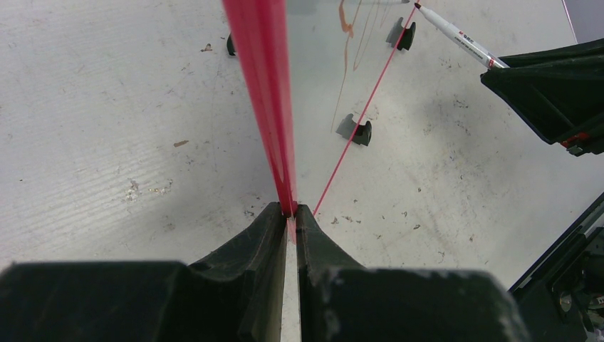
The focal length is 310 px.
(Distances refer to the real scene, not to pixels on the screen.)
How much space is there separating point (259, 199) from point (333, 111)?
12.5cm

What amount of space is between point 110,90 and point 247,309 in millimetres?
251

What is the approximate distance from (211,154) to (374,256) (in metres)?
0.202

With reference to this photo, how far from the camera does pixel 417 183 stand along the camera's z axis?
0.372m

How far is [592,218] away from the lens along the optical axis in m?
0.530

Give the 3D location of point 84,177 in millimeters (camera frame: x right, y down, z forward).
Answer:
(-165, 2, 233)

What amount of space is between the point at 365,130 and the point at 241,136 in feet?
0.408

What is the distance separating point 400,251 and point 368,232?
0.050m

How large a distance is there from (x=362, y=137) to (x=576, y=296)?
46.0cm

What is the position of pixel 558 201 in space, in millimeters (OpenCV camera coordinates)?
(420, 44, 494)

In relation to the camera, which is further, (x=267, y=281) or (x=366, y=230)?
(x=366, y=230)

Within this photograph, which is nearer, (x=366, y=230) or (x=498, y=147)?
(x=366, y=230)

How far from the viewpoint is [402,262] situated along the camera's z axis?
352mm

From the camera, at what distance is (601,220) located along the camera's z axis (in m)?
0.542

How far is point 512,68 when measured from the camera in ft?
0.833

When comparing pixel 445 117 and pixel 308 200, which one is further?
pixel 445 117

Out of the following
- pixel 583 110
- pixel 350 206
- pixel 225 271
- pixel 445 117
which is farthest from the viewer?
pixel 445 117

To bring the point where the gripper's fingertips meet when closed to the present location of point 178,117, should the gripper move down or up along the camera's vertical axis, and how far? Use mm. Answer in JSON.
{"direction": "up", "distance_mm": 66}

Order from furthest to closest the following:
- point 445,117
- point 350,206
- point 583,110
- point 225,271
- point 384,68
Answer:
point 445,117 → point 384,68 → point 350,206 → point 583,110 → point 225,271

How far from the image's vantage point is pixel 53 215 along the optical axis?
0.733 feet

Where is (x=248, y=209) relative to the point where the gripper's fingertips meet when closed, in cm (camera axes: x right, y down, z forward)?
(-4.2, 1.5, 13.5)

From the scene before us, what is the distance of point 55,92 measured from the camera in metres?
0.230

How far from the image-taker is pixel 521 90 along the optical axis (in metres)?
0.255

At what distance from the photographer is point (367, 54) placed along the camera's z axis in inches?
14.12

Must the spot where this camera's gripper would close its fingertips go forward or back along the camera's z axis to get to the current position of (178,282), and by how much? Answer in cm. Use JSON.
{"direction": "back", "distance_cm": 11.3}

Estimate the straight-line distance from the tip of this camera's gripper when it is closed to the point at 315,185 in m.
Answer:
0.167

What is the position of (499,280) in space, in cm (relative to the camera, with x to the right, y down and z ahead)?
(27.4, 14.5, 41.9)
